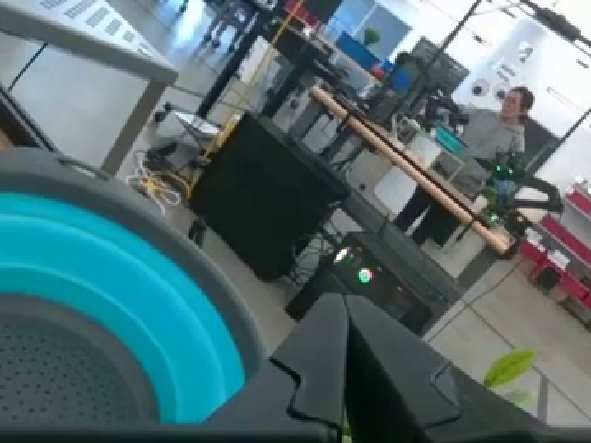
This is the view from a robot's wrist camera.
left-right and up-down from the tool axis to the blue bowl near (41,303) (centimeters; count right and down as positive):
(-16, 10)
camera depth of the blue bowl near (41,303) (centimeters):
31
